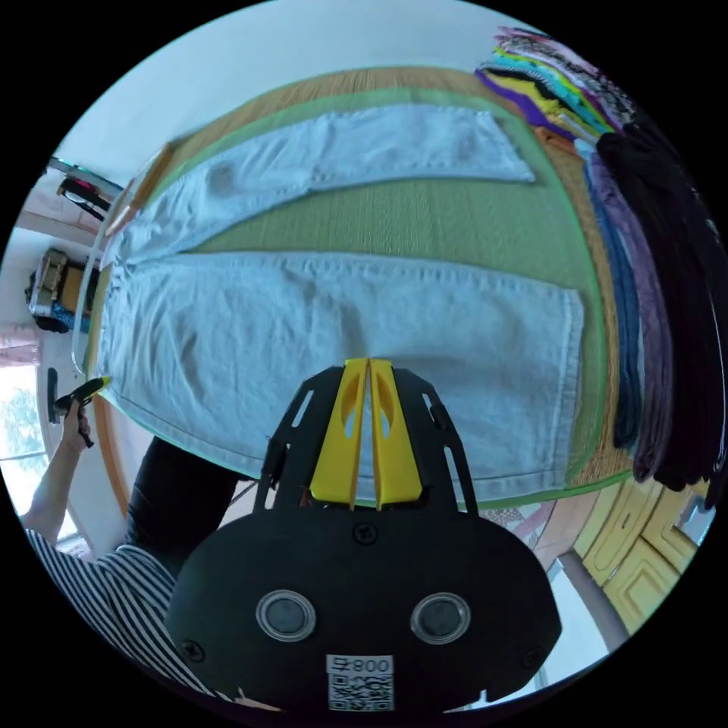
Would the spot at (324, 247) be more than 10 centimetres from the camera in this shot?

Yes.

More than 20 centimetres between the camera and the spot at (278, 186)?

Yes.

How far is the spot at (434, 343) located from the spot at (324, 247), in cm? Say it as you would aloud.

Twenty centimetres.

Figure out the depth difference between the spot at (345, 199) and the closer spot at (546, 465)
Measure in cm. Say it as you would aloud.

Six centimetres.

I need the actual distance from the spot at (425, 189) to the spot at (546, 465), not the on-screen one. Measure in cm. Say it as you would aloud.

Forty-three centimetres.

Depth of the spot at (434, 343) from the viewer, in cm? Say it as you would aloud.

Twenty-four centimetres.

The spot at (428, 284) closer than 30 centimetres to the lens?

Yes.

